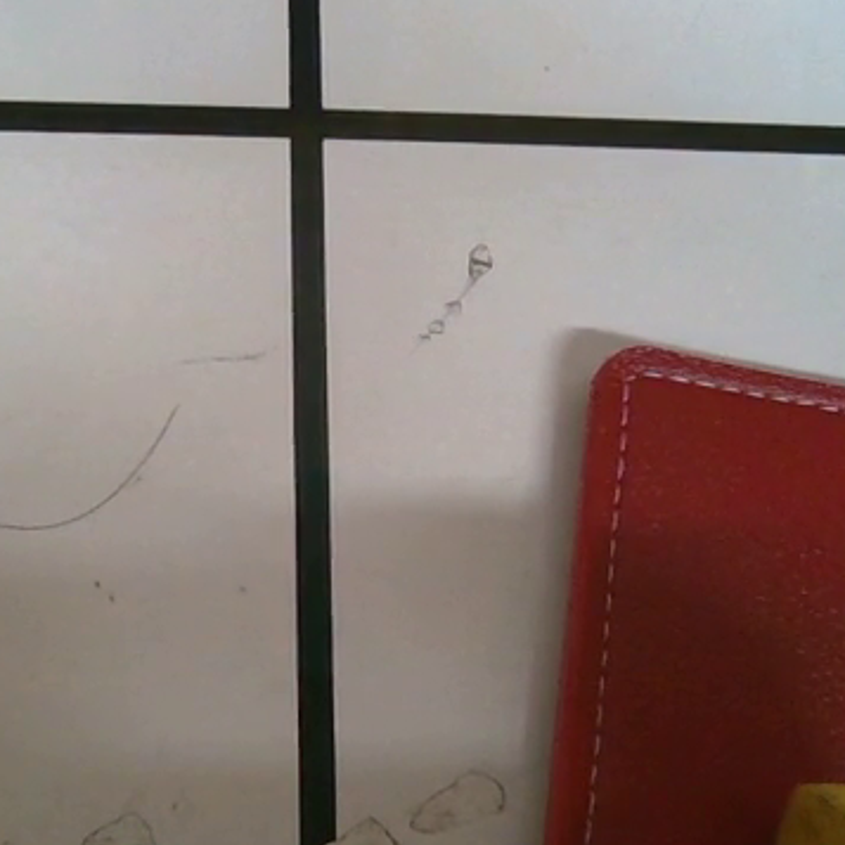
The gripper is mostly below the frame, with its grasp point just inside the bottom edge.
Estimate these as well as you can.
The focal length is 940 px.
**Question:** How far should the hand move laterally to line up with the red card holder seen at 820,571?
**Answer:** Best guess: 56 mm to the right.

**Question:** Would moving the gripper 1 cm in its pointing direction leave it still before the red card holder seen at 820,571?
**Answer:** Yes

